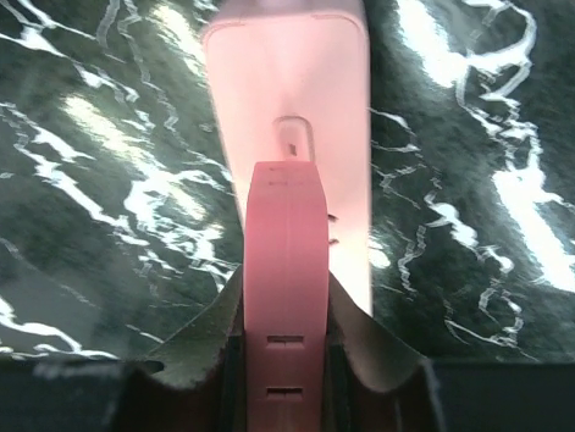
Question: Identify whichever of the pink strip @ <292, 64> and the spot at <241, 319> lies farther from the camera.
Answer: The pink strip @ <292, 64>

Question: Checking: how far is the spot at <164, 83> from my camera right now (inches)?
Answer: Approximately 6.5 in

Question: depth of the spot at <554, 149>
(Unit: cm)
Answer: Approximately 16.6 cm

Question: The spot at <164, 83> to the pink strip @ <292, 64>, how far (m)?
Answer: Approximately 0.058 m

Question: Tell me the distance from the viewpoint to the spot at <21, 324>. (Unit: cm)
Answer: Approximately 28.0 cm

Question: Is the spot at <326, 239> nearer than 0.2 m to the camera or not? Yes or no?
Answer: Yes

